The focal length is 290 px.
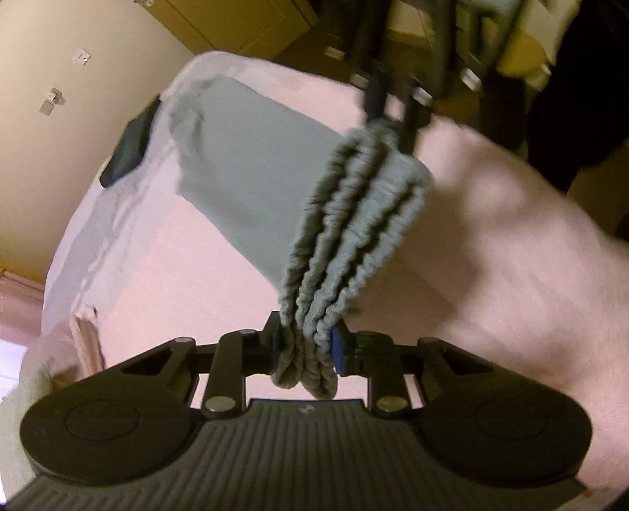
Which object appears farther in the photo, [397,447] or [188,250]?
[188,250]

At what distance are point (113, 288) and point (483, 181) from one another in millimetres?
817

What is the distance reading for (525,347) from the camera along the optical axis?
0.208 m

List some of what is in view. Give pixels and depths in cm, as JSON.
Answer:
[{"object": "pale pink bedsheet", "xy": [491, 236], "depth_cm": 25.5}]

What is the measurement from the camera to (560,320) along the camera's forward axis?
0.643 feet

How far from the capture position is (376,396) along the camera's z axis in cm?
6.7

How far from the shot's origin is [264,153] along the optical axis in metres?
0.466

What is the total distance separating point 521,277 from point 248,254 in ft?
1.139

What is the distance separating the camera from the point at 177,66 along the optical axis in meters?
1.439

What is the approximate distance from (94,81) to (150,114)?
0.981 metres

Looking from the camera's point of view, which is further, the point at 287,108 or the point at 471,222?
the point at 287,108

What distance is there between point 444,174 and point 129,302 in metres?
0.659

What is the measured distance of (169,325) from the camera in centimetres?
47.2

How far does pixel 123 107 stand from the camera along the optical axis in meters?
1.381

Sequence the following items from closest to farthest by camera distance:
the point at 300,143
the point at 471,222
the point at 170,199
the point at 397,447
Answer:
the point at 397,447, the point at 471,222, the point at 300,143, the point at 170,199

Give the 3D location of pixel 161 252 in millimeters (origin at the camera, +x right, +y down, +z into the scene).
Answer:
(-315, -17, 548)

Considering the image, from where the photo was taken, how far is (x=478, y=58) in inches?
4.36

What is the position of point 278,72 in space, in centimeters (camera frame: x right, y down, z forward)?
(-7.8, -41.5, 54.7)
